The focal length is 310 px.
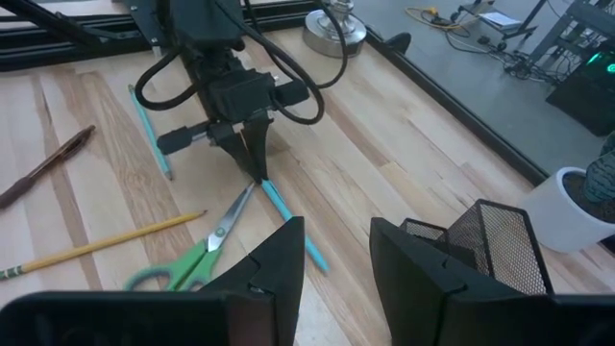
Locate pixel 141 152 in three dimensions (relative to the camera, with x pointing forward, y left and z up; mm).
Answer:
(392, 210, 29)

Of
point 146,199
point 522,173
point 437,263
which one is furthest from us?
point 522,173

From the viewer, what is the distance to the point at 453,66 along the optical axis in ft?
8.094

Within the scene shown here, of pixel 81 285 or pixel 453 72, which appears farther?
pixel 453 72

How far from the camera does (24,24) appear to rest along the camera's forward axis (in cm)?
46.9

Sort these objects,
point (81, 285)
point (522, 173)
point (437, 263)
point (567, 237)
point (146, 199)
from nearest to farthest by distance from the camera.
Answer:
point (437, 263) → point (81, 285) → point (146, 199) → point (567, 237) → point (522, 173)

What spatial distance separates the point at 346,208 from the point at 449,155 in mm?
216

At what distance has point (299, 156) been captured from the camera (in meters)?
0.439

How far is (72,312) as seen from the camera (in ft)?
0.117

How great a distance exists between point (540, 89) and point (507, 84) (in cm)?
28.9

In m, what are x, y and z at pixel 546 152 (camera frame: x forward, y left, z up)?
(2.012, -1.546, 0.148)

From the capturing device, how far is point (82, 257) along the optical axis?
304mm

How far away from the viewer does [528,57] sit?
101.87 inches

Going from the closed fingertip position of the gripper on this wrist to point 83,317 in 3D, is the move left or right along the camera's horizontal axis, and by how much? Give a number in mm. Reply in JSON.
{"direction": "left", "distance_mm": 37}

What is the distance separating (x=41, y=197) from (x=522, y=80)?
3103 millimetres

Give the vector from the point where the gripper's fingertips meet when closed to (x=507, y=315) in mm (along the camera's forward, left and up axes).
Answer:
(-66, -17, -1)

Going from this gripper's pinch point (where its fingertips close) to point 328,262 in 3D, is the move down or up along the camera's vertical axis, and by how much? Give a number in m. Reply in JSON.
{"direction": "down", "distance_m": 0.080}

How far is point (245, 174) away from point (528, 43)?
3.188m

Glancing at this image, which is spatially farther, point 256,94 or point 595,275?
point 595,275

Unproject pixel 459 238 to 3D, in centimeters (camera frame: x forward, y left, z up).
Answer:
(33.8, -16.4, -6.9)

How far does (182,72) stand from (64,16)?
16.5cm

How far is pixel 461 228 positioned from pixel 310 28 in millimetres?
465

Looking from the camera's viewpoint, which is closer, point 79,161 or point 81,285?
point 81,285

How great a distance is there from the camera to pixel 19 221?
312 millimetres

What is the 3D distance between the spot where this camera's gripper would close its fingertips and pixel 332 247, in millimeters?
262

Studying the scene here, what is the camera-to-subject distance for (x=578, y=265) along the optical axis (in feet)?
1.361

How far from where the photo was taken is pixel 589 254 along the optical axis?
0.432 m
